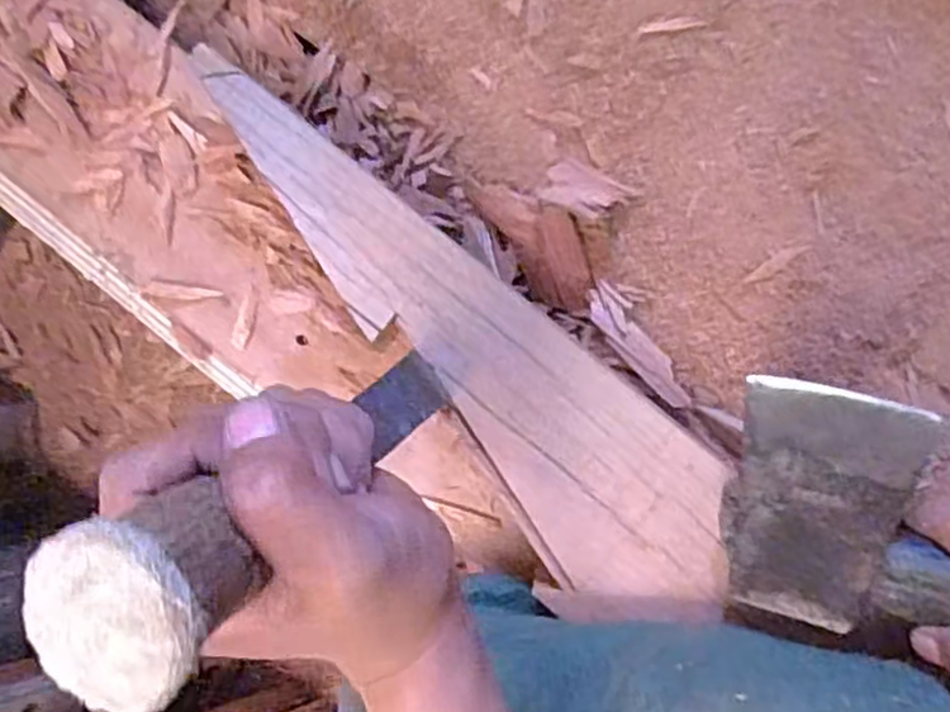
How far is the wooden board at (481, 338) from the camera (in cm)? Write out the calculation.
Edges: (190, 61), (716, 515)
Real size ≈ 33.1 cm
Apparent size = √((716 - 190)² + (515 - 61)²) = 695 px
Focal length ≈ 870 px
Distance = focal length · real size / apparent size = 870 · 33.1 / 695 = 41.4 cm
